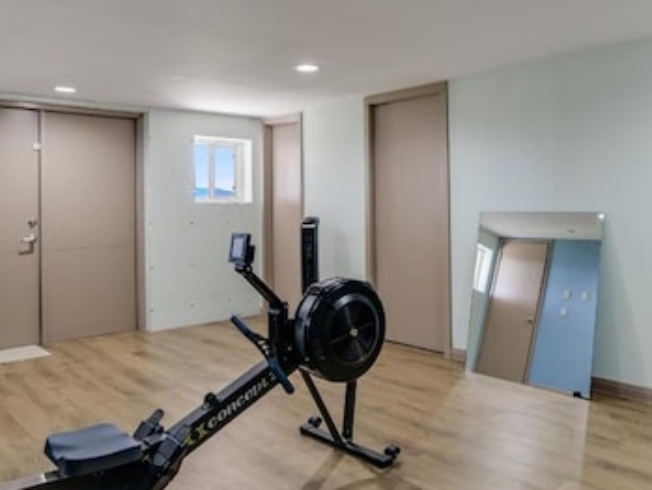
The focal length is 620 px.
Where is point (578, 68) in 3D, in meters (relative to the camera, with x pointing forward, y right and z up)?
(3.98, 1.71, 1.19)

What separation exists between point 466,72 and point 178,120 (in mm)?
3215

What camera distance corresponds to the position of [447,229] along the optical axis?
497 cm

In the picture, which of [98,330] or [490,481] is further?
[98,330]

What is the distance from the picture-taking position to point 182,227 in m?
6.60

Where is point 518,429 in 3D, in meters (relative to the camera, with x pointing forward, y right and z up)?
(3.40, 1.08, -1.02)

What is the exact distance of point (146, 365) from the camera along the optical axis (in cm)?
515

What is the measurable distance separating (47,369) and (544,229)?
3.94 metres

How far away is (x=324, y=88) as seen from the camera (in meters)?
5.36

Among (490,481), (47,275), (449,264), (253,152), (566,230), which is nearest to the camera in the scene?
(490,481)

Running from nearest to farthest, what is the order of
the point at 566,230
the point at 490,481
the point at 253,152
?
1. the point at 490,481
2. the point at 566,230
3. the point at 253,152

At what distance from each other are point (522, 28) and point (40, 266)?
4.73 meters

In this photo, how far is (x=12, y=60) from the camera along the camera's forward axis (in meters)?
4.36

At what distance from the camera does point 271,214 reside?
711 centimetres

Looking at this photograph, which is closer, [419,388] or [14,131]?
[419,388]

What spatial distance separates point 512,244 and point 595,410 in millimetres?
1341

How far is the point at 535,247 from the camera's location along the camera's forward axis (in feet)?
14.2

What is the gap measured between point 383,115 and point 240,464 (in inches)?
136

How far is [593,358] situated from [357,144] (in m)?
2.93

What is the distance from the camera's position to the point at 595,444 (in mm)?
3133

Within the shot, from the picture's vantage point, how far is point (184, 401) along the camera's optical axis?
4.22m

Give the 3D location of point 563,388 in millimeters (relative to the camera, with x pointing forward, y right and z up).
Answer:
(3923, 1549, -929)

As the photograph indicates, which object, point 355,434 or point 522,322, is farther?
point 522,322
